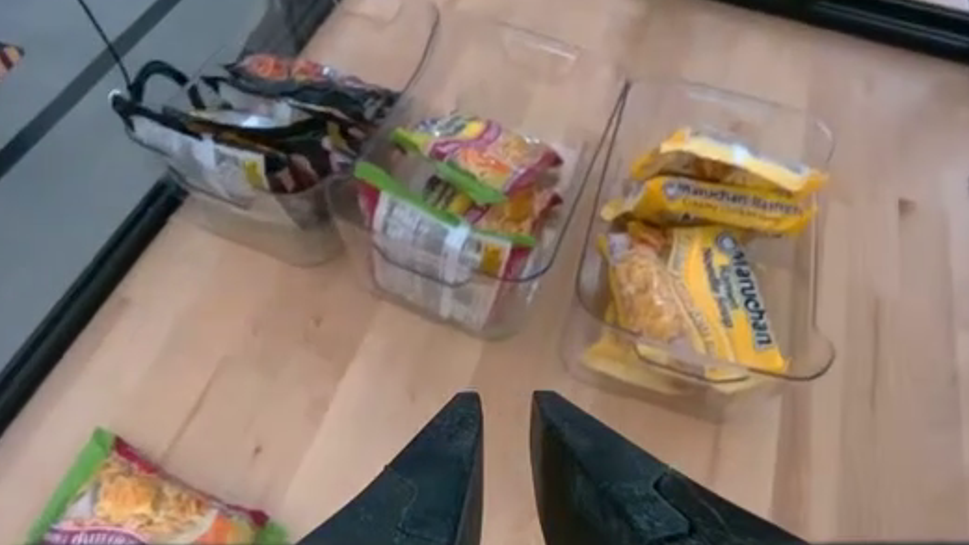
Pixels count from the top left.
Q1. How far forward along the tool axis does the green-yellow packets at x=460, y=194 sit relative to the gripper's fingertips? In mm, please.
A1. 382

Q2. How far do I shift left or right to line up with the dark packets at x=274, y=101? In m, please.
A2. 0.143 to the left

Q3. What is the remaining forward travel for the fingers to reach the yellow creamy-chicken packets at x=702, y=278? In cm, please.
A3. 32.6

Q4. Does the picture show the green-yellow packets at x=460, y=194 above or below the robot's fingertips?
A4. above

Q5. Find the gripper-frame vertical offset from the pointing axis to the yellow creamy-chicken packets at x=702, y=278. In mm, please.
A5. 70 down

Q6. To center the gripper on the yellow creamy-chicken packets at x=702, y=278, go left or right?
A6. right

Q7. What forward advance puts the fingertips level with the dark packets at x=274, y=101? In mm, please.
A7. 368

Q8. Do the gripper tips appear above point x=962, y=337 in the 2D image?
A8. no

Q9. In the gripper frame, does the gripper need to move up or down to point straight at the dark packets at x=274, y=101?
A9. up

